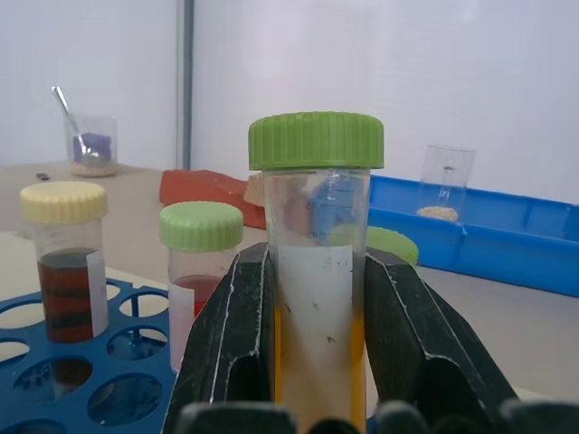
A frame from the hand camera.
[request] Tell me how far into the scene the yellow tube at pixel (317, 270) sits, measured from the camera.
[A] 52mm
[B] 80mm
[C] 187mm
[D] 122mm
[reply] [B] 80mm
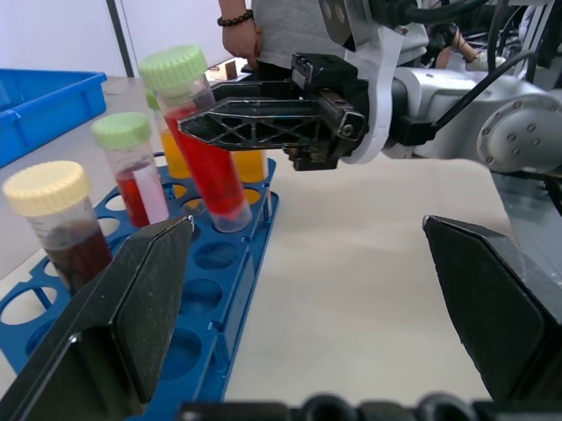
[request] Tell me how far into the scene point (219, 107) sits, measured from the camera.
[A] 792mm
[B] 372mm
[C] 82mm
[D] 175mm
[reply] [D] 175mm
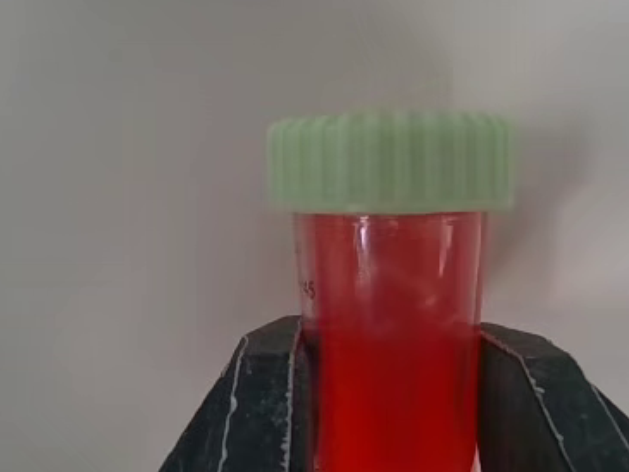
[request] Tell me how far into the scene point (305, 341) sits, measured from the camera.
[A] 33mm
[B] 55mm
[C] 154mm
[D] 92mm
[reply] [D] 92mm
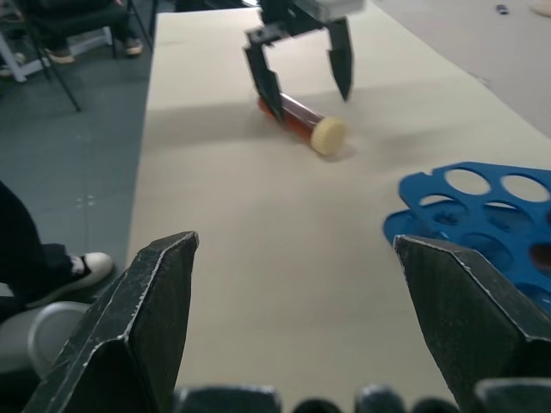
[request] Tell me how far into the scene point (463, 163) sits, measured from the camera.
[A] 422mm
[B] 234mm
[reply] [B] 234mm
